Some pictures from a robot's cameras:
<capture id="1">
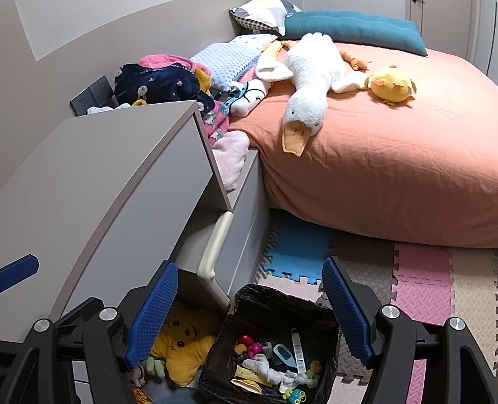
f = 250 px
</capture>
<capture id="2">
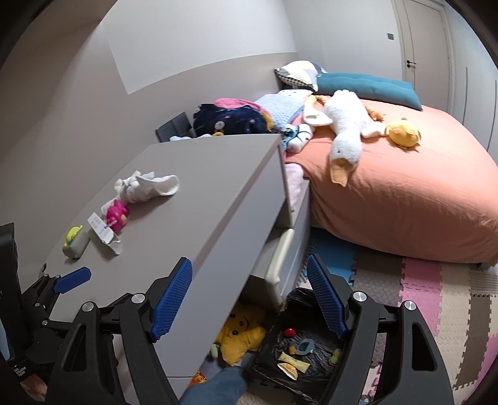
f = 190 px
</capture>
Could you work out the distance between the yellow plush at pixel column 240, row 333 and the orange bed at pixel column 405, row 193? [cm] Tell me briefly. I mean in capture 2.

Somewhere around 89.6 cm.

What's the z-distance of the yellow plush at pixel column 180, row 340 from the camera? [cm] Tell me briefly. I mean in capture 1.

The camera is 74.0 cm from the yellow plush at pixel column 180, row 340.

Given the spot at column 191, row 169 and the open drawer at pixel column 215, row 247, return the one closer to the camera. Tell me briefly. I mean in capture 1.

The spot at column 191, row 169 sits closer.

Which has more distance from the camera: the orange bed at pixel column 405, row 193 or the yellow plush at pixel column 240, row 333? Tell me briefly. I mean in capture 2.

The yellow plush, I'd say.

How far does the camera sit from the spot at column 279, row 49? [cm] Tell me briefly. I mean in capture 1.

134.4 cm or so.

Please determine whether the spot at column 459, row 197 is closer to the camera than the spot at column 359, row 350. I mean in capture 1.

No

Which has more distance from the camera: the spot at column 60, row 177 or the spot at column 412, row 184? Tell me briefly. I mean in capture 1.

The spot at column 412, row 184 is more distant.

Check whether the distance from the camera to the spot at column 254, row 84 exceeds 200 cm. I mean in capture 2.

No

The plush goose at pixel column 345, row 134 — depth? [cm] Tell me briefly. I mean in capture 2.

That's 70.6 cm.

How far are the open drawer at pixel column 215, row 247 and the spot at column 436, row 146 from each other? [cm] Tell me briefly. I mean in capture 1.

It's about 77.1 cm.

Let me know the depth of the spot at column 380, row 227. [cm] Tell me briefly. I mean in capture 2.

The spot at column 380, row 227 sits about 71.7 cm away.

